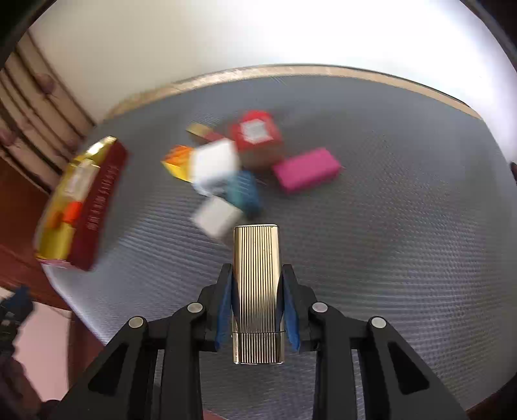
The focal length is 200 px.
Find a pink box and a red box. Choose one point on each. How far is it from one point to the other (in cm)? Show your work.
Pink box: pixel (305, 173), depth ~ 16.9 cm
Red box: pixel (256, 135), depth ~ 16.8 cm
Difference in the image plane ~ 5.5 cm
Depth difference = 16.9 - 16.8 = 0.1 cm
Straight-line distance = sqrt(difference in the image plane**2 + depth difference**2) = sqrt(5.5**2 + 0.1**2) = 5.5 cm
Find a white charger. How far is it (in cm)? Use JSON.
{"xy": [215, 161], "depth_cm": 17.6}
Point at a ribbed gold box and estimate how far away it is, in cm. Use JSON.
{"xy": [256, 284], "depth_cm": 10.5}
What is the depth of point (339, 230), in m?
0.15
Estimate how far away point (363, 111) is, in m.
0.21
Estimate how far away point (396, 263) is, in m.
0.13
